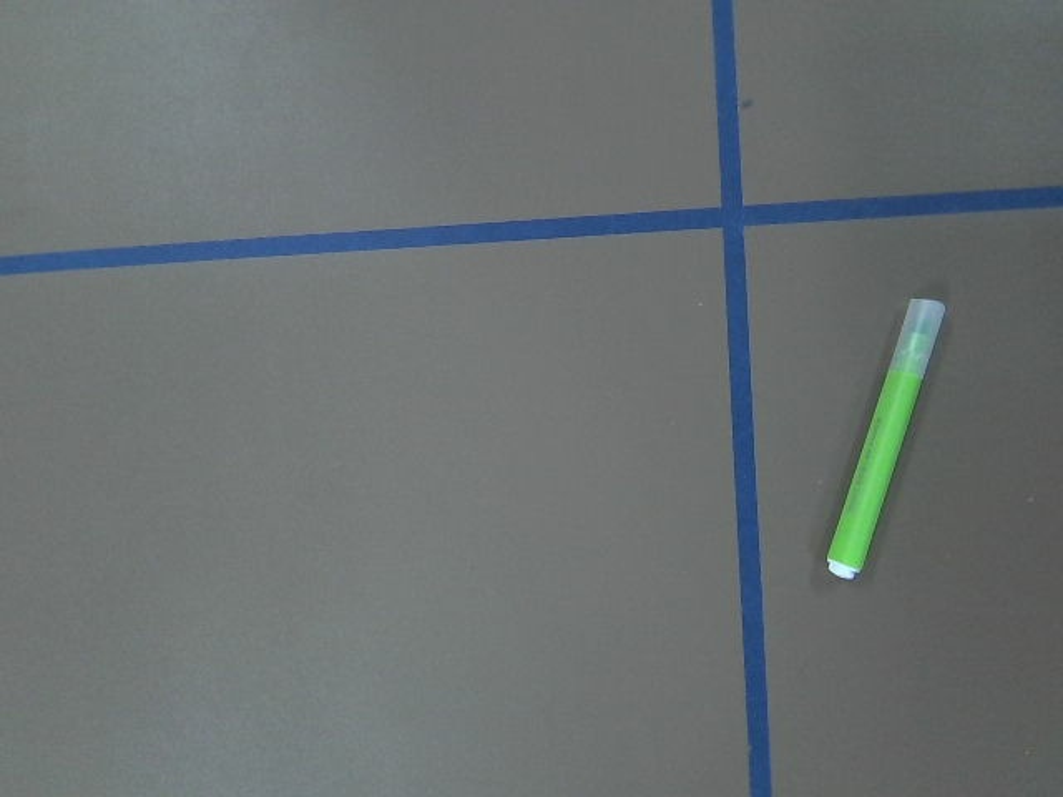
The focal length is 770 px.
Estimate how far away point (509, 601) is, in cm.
38.4
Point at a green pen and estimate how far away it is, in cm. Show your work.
Location: (854, 532)
Edges: (839, 577), (930, 299)
Size in the image = sqrt((930 - 839)**2 + (577 - 299)**2) = 293 px
Real size ~ 13.5 cm
Distance = focal length * real size / size in the image = 770 * 13.5 / 293 = 35.5 cm
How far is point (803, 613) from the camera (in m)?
0.369
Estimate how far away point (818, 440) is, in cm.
37.0
